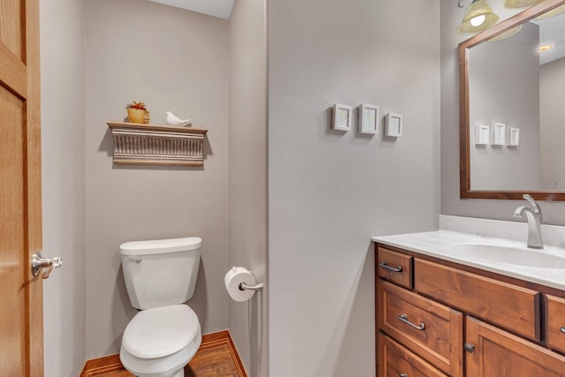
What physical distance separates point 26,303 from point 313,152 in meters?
1.13

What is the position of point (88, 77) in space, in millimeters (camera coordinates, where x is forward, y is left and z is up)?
(1715, 1256, 721)

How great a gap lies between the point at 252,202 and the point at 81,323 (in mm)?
1322

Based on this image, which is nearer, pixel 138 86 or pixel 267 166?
pixel 267 166

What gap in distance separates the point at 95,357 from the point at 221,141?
1677mm

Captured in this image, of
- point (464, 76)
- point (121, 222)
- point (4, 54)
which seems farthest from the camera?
point (121, 222)

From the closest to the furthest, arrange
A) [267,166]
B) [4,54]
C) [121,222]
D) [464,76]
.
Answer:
[4,54]
[267,166]
[464,76]
[121,222]

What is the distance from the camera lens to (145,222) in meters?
1.86

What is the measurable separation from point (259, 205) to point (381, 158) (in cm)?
71

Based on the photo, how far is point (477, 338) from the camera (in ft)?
3.09

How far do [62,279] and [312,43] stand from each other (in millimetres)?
1670

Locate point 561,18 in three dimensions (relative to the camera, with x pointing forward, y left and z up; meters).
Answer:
(1.19, -1.25, 0.76)

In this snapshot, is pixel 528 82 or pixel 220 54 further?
pixel 220 54

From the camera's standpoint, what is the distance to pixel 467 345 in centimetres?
97

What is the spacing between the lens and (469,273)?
38.3 inches

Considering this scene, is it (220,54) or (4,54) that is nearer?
(4,54)

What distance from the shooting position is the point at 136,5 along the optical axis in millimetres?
1829

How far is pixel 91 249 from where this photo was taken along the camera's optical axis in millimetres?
1732

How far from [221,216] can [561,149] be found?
1.98 metres

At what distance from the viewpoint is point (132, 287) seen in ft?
5.45

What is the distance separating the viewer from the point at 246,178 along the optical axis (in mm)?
1547

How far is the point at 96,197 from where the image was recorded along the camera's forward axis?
1745 mm

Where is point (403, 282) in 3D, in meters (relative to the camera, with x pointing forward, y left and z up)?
(1.23, -0.56, -0.43)
